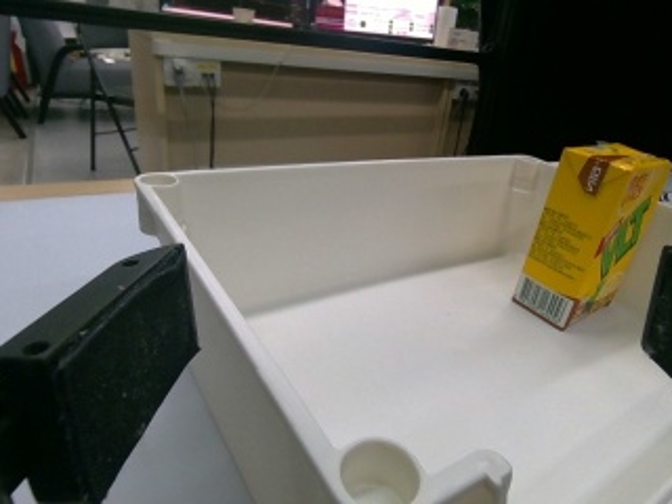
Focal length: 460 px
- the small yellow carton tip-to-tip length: 11.8 cm
